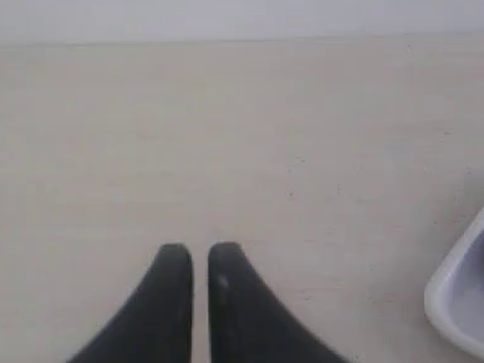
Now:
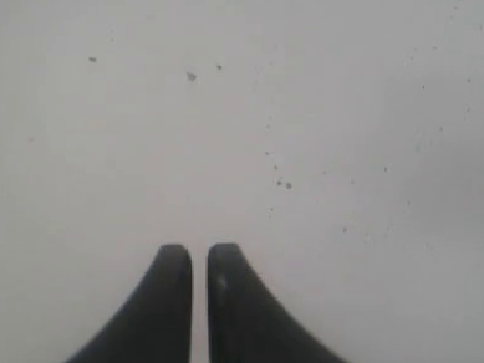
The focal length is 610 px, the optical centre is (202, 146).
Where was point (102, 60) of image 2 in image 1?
out of view
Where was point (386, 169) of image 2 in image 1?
out of view
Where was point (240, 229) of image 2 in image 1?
out of view
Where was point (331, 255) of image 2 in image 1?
out of view
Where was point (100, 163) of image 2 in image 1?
out of view
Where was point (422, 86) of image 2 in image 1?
out of view
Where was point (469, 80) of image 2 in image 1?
out of view
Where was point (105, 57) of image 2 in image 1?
out of view
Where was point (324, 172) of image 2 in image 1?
out of view
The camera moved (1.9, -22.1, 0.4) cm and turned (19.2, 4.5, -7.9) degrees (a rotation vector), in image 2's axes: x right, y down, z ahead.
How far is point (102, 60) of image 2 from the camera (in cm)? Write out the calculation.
Same point in image 1: out of view, so can't triangulate
Depth ≈ 55.2 cm
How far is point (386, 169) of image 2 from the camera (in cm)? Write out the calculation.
Same point in image 1: out of view, so can't triangulate
Depth ≈ 57.4 cm
